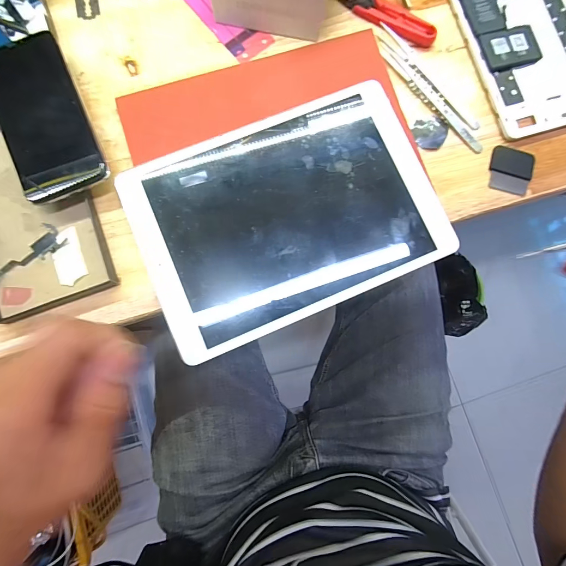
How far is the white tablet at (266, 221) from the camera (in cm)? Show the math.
Edge pixels: (148, 275), (416, 157)
Real span parallel to the image plane ≈ 24.5 cm
Span in the image = √((416 - 148)² + (275 - 157)²) = 293 px
Focal length ≈ 310 px
Distance from the camera = focal length × real span / span in the image = 310 × 24.5 / 293 = 25.9 cm
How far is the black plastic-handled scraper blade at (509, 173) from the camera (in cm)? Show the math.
Edge pixels: (489, 164), (532, 176)
Real span parallel to the image plane ≈ 4.1 cm
Span in the image = √((532 - 489)² + (176 - 164)²) = 45 px
Distance from the camera = focal length × real span / span in the image = 310 × 4.1 / 45 = 28.2 cm
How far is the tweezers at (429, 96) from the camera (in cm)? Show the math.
Edge pixels: (378, 27), (482, 146)
Real span parallel to the image plane ≈ 14.6 cm
Span in the image = √((482 - 378)² + (146 - 27)²) = 158 px
Distance from the camera = focal length × real span / span in the image = 310 × 14.6 / 158 = 28.6 cm
